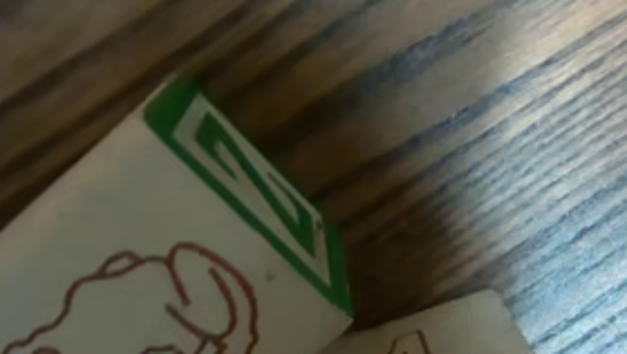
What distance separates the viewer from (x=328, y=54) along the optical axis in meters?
0.10

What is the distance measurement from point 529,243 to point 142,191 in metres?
0.06

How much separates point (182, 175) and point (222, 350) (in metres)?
0.02

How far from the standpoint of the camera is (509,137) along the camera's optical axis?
101 mm

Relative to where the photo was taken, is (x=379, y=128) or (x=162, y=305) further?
(x=379, y=128)

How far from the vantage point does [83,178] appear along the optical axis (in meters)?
0.07

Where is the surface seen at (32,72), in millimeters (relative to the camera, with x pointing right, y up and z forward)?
(-34, 13, 98)

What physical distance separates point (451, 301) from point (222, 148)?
0.141 feet

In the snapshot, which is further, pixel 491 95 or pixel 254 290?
pixel 491 95

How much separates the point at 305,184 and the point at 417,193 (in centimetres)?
1.6

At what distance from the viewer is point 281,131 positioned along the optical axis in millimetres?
100

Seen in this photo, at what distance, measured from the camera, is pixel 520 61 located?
0.10m

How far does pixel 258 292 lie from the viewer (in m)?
0.07

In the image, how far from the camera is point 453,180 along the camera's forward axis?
10.3 centimetres

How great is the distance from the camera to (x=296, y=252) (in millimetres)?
77

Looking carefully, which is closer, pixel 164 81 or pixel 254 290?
pixel 254 290

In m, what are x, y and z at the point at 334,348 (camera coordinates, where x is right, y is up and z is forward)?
(0.003, -0.025, 0.106)

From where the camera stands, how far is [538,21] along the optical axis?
9.7cm

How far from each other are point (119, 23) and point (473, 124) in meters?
0.05

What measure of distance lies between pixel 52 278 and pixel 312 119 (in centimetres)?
4.1

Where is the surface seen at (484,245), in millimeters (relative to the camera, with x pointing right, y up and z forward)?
(26, -10, 106)
